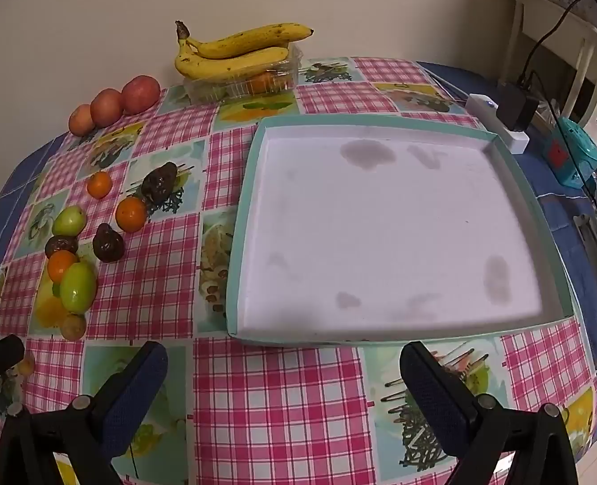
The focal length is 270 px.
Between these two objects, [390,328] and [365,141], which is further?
[365,141]

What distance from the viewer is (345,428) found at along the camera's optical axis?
0.146 metres

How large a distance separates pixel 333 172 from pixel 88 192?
304 millimetres

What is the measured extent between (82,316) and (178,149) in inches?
9.03

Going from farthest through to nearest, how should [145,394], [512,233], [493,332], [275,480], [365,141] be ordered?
1. [365,141]
2. [512,233]
3. [493,332]
4. [275,480]
5. [145,394]

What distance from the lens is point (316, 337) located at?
18.3 centimetres

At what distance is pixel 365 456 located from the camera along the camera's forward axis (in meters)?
0.133

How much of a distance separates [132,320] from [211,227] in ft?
0.365

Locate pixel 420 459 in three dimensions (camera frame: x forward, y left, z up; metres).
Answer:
(0.125, -0.085, -0.141)

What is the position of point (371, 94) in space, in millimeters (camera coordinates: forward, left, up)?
(347, -108, 216)

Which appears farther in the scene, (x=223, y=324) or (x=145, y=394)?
(x=223, y=324)

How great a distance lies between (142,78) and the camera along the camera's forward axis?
1.232 feet

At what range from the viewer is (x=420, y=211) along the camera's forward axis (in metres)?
0.232

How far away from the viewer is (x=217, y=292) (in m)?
0.208

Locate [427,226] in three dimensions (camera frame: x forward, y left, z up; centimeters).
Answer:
(22.3, -11.5, 1.6)

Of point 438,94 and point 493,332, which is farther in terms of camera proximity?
point 438,94

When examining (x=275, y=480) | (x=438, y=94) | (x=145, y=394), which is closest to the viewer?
(x=145, y=394)

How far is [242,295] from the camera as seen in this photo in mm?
196

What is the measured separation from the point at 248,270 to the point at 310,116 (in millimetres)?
179

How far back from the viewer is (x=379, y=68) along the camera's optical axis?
0.413 meters

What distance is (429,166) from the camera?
0.860 feet

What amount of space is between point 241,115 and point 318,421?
0.352 m

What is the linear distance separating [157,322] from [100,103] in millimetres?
454
